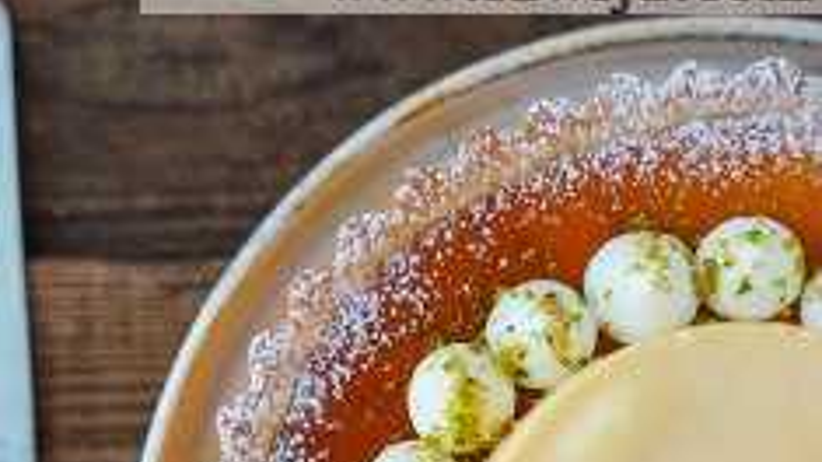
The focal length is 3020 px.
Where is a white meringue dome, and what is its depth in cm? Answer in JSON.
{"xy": [641, 285], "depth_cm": 54.6}
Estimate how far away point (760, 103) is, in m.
0.55
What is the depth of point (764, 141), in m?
0.55
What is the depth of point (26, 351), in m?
0.60
